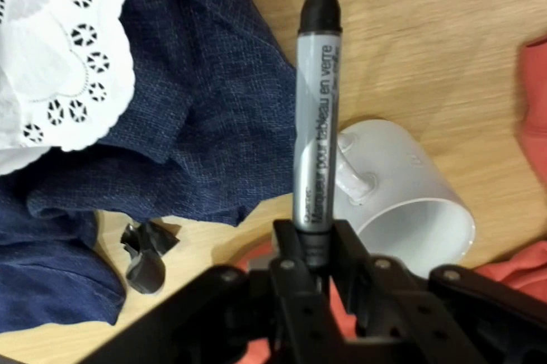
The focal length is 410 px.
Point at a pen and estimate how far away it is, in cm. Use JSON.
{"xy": [317, 129], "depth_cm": 14.5}
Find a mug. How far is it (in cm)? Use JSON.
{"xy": [386, 162], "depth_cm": 30.9}
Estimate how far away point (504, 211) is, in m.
0.441
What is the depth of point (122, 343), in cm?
9.3
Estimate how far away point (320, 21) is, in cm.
13.6
